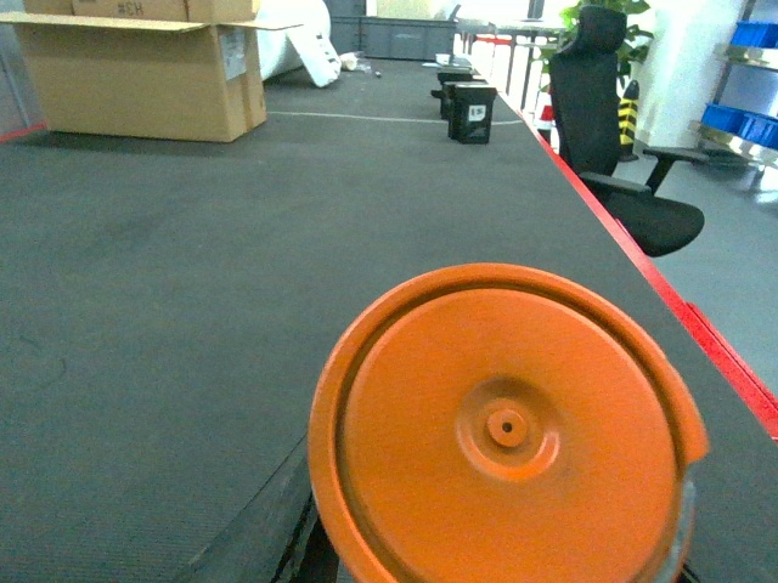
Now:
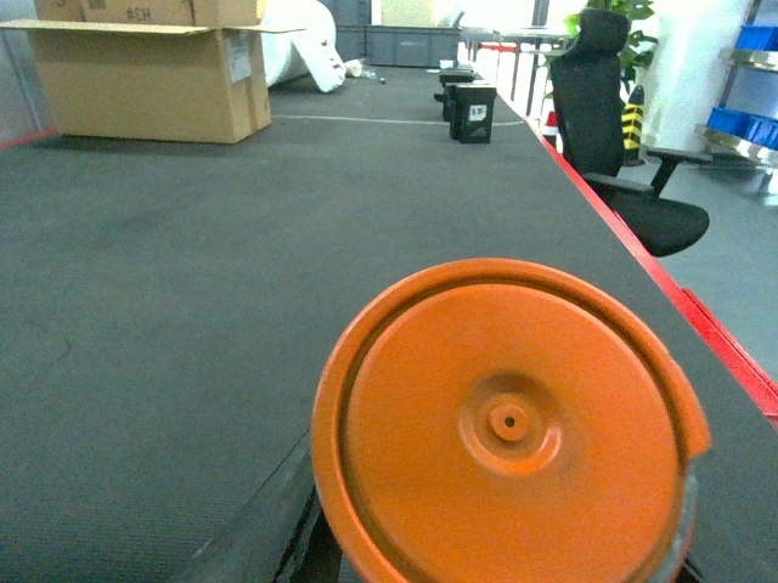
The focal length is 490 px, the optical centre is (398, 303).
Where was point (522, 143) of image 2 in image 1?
[521, 144]
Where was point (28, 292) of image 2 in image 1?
[21, 304]
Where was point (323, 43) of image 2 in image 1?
[319, 36]
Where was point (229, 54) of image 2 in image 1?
[224, 50]
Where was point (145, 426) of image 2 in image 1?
[146, 453]
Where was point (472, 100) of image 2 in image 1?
[471, 100]
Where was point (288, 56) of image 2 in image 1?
[283, 49]
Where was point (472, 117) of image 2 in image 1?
[471, 117]
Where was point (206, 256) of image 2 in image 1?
[203, 266]
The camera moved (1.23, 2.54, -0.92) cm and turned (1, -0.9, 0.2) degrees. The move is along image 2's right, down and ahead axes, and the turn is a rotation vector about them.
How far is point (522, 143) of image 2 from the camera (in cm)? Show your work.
Match in image 1: (521, 144)
Lens distortion: small
With the camera's turn undone = (521, 144) rotated by (-1, 0.9, -0.2) degrees = (528, 152)
Shift in y = 152 - 143 = 9 px, too small to triangulate
Estimated depth ≈ 125.2 cm
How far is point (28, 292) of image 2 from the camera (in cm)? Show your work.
Match in image 1: (21, 304)
Lens distortion: small
With the camera's turn undone = (21, 304) rotated by (-1, 0.9, -0.2) degrees = (33, 314)
Shift in y = 314 - 292 = 22 px
Pixels from centre = 314 - 303 = 11 px
Depth = (focal length × move down - pixels from centre × move ahead) / shift = (490 × 2.54 - 11 × (-0.92)) / 22 = (1244.6 - (-10.12)) / 22 = 1254.72 / 22 = 57.0 cm
